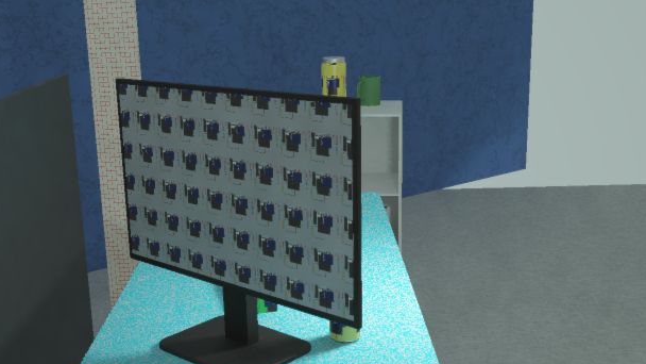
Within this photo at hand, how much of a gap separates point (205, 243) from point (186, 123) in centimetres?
19.8

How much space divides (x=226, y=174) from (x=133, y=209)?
0.881 feet

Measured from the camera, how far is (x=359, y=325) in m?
1.214

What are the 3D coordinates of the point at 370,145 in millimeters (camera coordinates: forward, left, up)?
(2968, -163, 126)

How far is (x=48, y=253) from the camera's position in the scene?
2115 mm

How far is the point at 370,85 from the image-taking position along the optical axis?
2798 millimetres

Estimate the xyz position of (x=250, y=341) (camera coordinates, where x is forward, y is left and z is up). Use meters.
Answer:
(1.396, 0.120, -0.262)

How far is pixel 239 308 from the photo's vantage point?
138.9 centimetres

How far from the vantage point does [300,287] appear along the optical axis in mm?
1274

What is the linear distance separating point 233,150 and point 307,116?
0.550 feet

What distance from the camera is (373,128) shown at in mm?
2953

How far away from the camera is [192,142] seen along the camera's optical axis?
137.1cm

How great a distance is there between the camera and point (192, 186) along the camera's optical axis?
139.2cm

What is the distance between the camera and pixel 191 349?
1382 mm

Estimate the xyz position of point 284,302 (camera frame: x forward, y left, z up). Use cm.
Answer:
(130.4, 5.9, -18.5)

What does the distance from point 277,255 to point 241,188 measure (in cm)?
11.9
